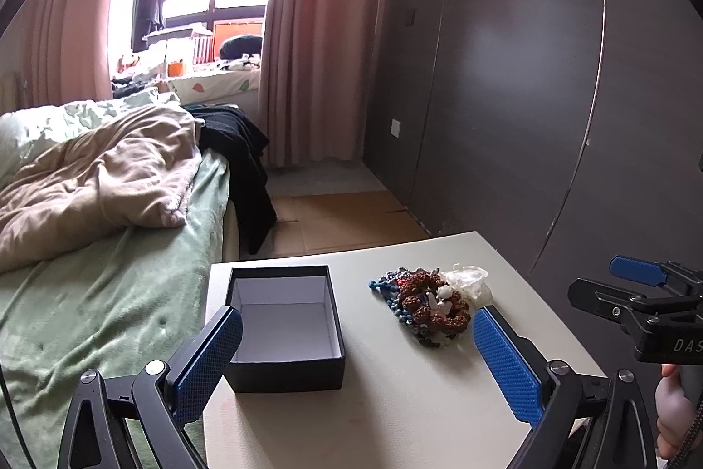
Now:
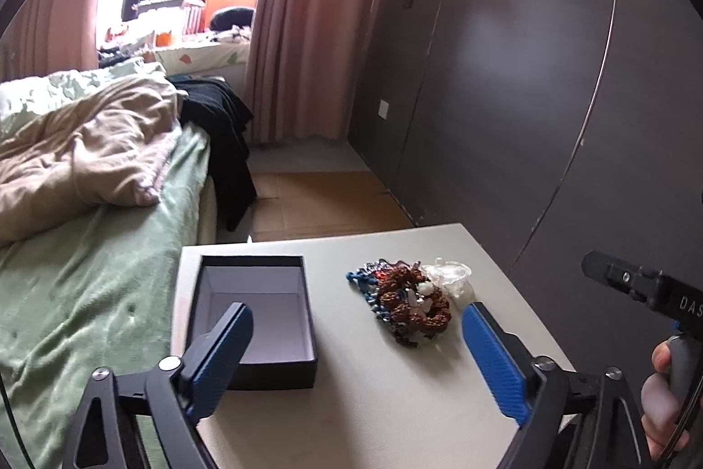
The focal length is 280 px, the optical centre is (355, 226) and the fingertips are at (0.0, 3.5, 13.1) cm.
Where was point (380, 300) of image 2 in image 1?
[402, 304]
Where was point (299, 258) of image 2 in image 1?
[324, 267]
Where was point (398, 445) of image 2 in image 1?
[424, 440]
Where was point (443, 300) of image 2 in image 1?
[462, 302]
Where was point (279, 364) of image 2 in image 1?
[308, 362]
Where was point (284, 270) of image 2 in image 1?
[310, 280]
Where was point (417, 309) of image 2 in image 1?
[437, 311]
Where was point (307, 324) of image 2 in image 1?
[334, 329]
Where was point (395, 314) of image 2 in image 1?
[417, 316]
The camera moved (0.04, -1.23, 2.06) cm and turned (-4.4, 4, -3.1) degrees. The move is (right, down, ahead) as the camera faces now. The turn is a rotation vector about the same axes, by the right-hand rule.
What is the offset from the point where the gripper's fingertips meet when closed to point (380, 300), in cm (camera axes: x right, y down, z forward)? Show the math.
Match in image 1: (402, 304)
Lens distortion: small
With the camera's turn undone = (402, 304) rotated by (4.4, -4, 3.1) degrees = (378, 283)
Shift in y = 283 - 300 = -17 px
Pixels from centre = 283 - 226 = 57 px
Depth = (focal length * move down - pixels from centre * move ahead) / shift = (280 * (-1.23) - 57 * 2.06) / (-17) = (-344.4 - 117.42) / (-17) = -461.82 / (-17) = 27.2 cm
Right of the camera ≈ 2.5 cm
Down from the camera ≈ 7.4 cm
From the fingertips = (right, down, depth) - fingertips = (2.5, 7.4, 27.2) - (0.0, 3.5, 13.1) = (2.5, 3.9, 14.1) cm
Between the fingers? no
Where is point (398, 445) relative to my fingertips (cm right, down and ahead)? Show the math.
Match in image 1: (424, 440)
Lens distortion: significant, but it mostly cancels in the depth
With the camera's turn undone = (424, 440) rotated by (4.4, -4, 3.1) degrees = (390, 408)
Shift in y = 408 - 445 = -37 px
Pixels from centre = 408 - 226 = 182 px
Depth = (focal length * move down - pixels from centre * move ahead) / shift = (280 * (-1.23) - 182 * 2.06) / (-37) = (-344.4 - 374.92) / (-37) = -719.32 / (-37) = 19.4 cm
Right of the camera ≈ 3.9 cm
Down from the camera ≈ 19.8 cm
From the fingertips = (right, down, depth) - fingertips = (3.9, 19.8, 19.4) - (0.0, 3.5, 13.1) = (3.9, 16.3, 6.3) cm
Between the fingers? no
